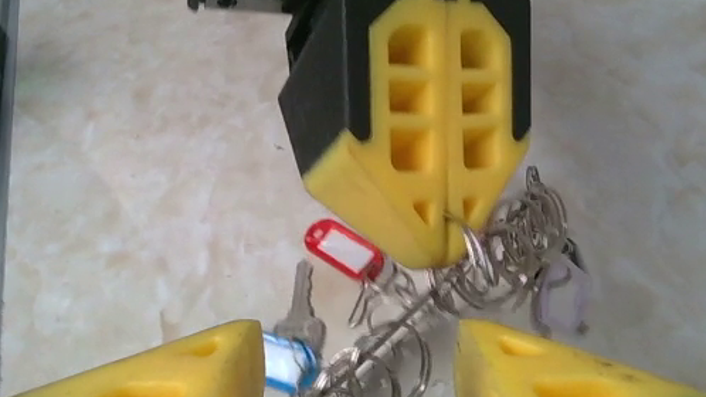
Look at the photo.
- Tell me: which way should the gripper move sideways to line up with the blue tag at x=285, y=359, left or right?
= left
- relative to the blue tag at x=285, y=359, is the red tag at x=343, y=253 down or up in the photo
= up
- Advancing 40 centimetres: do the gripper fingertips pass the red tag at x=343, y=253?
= yep
